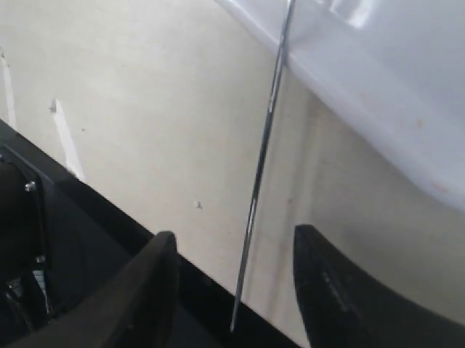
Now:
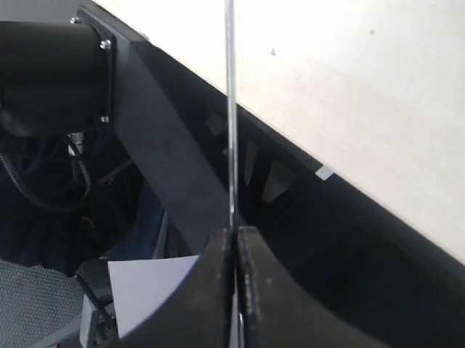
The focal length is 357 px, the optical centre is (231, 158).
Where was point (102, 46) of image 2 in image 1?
[27, 189]
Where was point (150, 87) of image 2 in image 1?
[84, 223]
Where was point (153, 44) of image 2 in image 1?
[81, 181]
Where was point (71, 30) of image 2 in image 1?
out of view
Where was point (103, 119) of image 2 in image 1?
[38, 260]
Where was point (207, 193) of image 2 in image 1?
hidden
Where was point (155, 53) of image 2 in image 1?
[84, 188]
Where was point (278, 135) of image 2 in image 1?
[222, 287]
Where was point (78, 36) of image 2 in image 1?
out of view
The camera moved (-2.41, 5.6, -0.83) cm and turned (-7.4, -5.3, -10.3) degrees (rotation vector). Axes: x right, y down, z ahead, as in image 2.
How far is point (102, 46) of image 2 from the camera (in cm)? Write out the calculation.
Match in image 1: (27, 189)
Lens distortion: small
Corrected for the turn = (27, 189) rotated by (7.4, 5.3, 10.3) degrees = (70, 110)
Parallax in y = 110 - 46 = 64 px
Pixels from centre = 110 - 158 = -48 px
Depth = (focal length * move down - pixels from centre * move ahead) / parallax = (357 * 5.6 - (-48) * (-0.83)) / 64 = (1999.2 - 39.84) / 64 = 1959.36 / 64 = 30.6 cm
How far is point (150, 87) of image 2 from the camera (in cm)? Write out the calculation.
Match in image 1: (84, 223)
Lens distortion: small
Corrected for the turn = (84, 223) rotated by (7.4, 5.3, 10.3) degrees = (118, 152)
Parallax in y = 152 - 87 = 65 px
Pixels from centre = 152 - 158 = -6 px
Depth = (focal length * move down - pixels from centre * move ahead) / parallax = (357 * 5.6 - (-6) * (-0.83)) / 65 = (1999.2 - 4.98) / 65 = 1994.22 / 65 = 30.7 cm
